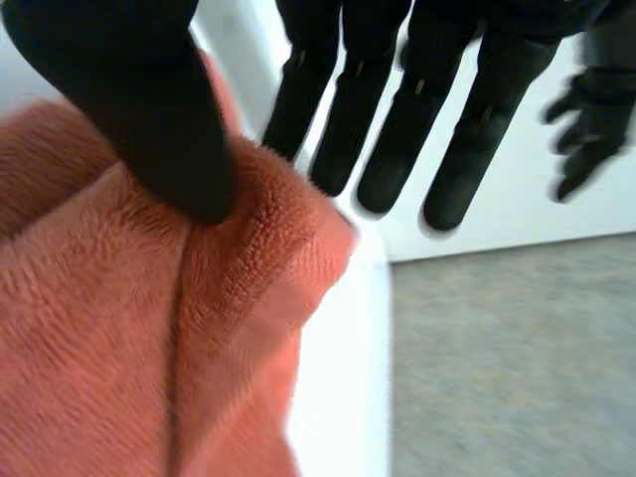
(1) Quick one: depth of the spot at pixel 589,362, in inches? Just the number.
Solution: 22.5
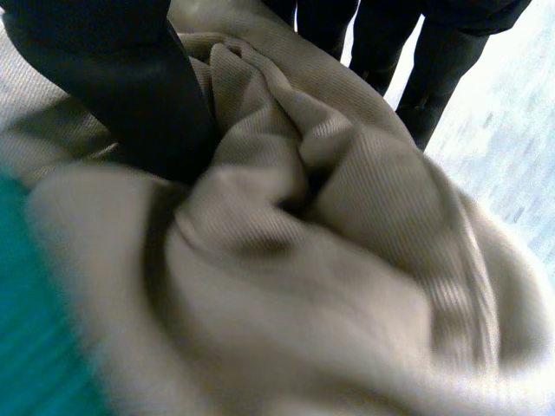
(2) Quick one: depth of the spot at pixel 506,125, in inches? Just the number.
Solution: 18.1
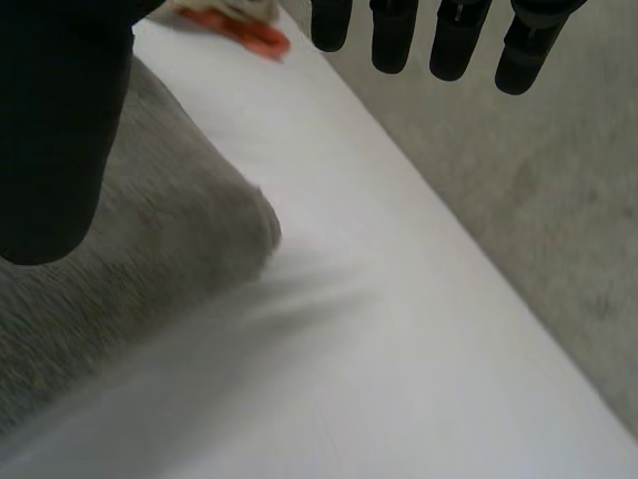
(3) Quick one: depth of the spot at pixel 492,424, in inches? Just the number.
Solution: 13.8
